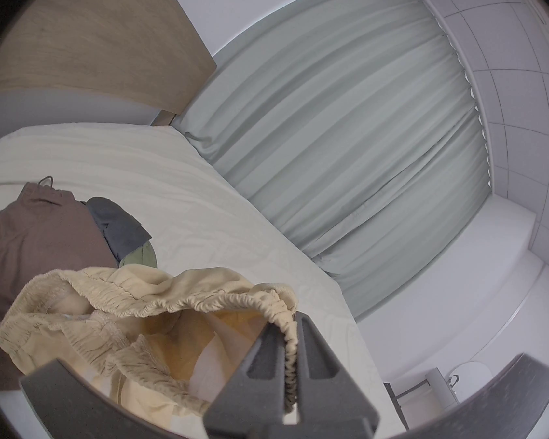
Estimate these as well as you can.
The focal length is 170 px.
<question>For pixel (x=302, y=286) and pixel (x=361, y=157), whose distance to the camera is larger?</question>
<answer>Pixel (x=361, y=157) is further away.</answer>
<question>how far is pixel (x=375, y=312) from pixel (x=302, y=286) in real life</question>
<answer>That's roughly 5.2 ft.</answer>
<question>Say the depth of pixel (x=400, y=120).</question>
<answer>Close to 3.2 ft.</answer>
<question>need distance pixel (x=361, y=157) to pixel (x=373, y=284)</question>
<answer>4.5 ft</answer>
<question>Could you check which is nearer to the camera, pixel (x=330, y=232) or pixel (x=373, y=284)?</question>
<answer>Pixel (x=330, y=232) is in front.</answer>
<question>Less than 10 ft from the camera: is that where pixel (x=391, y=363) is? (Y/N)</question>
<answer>Y</answer>
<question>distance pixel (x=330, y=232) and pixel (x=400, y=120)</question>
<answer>It comes to 3.5 ft.</answer>
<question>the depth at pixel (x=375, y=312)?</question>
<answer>Approximately 5.6 ft.</answer>
